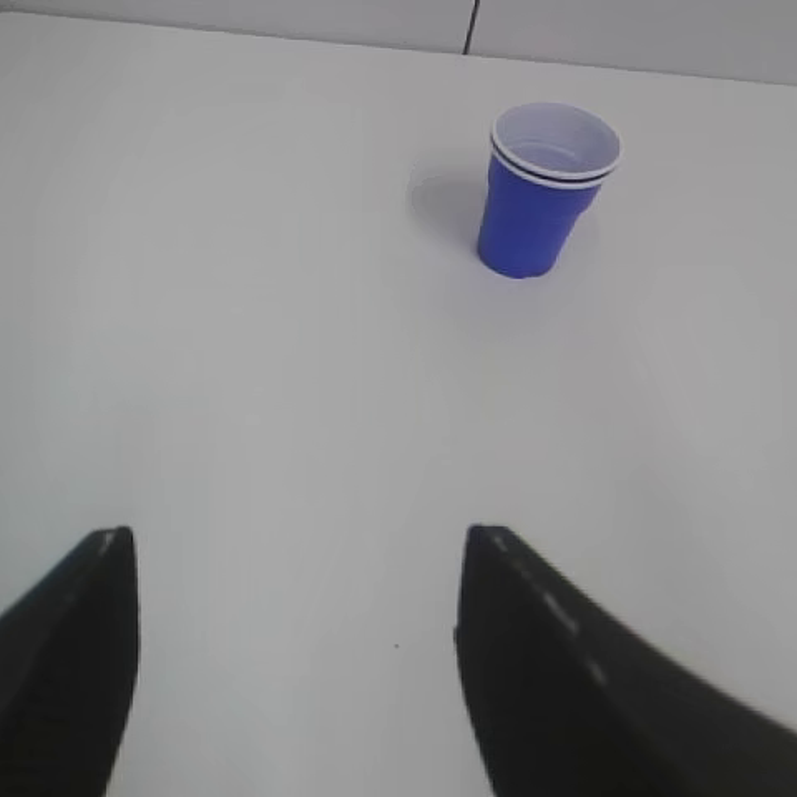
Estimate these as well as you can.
How far does the TCP still need to travel forward to reach the level of the blue paper cup located at (538, 186)?
A: 36.2 cm
B: 76.9 cm
C: 8.0 cm
D: 17.1 cm
=> A
What is the two-direction offset between the gripper axis and the blue paper cup located at (538, 186)?
A: 13.8 cm left and 0.5 cm up
B: 13.8 cm right and 0.5 cm up
=> B
